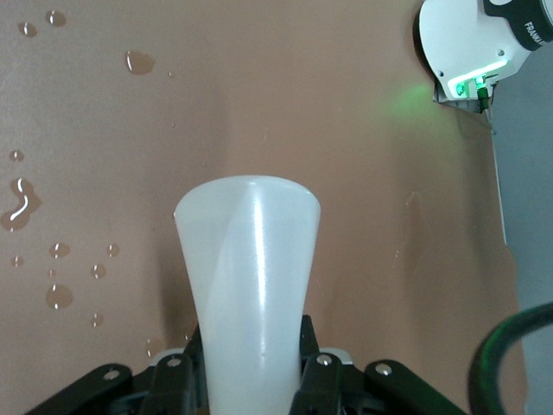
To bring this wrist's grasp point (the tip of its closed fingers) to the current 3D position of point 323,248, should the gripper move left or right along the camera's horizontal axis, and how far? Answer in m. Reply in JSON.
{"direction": "right", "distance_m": 0.059}

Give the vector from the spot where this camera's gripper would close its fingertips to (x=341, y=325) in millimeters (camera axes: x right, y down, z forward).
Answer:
(79, 66, 196)

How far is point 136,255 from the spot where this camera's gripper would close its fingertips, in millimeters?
130

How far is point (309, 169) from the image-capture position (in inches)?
13.99

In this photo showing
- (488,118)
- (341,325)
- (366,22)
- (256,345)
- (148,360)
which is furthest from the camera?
(488,118)

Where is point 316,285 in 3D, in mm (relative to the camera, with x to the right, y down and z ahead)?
(39, 79, 346)

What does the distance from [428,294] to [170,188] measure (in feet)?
1.227

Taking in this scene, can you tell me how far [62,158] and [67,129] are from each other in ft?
0.070

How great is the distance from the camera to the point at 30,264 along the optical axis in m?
0.213

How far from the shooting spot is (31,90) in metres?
0.222

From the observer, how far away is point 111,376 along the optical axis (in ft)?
0.347

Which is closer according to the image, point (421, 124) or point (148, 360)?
point (148, 360)

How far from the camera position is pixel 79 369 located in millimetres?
222

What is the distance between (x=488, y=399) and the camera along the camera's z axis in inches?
6.91

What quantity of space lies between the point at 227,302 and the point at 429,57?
1.676 feet

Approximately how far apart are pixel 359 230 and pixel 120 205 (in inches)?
10.16

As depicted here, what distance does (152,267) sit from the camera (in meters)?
0.255

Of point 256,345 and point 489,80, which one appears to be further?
point 489,80

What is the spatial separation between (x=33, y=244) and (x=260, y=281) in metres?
0.175

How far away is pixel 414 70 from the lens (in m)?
0.494

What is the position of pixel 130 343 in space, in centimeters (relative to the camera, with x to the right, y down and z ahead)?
(-10.7, 9.8, 24.1)

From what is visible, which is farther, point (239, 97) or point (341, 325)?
point (341, 325)

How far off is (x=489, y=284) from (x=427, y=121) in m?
0.302

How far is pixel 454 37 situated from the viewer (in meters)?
0.469

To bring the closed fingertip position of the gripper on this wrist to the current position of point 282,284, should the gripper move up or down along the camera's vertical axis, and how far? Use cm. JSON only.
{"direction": "up", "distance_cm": 3.0}

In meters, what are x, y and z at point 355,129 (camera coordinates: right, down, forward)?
(0.093, -0.096, 0.404)

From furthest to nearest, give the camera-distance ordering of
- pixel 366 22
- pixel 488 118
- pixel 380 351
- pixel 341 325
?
pixel 488 118, pixel 366 22, pixel 380 351, pixel 341 325
